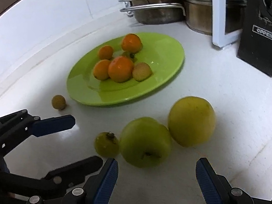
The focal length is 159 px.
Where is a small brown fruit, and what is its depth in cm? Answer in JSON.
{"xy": [58, 101], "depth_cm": 22.9}
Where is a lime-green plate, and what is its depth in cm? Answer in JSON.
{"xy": [167, 56], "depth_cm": 26.1}
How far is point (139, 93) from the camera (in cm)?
20.2
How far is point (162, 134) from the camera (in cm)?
13.7
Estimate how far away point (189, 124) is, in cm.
13.9
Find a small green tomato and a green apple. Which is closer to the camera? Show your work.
Small green tomato: pixel (107, 143), depth ≈ 16.0 cm
Green apple: pixel (145, 141), depth ≈ 13.2 cm
Comparison: 13.2 < 16.0
Closer: green apple
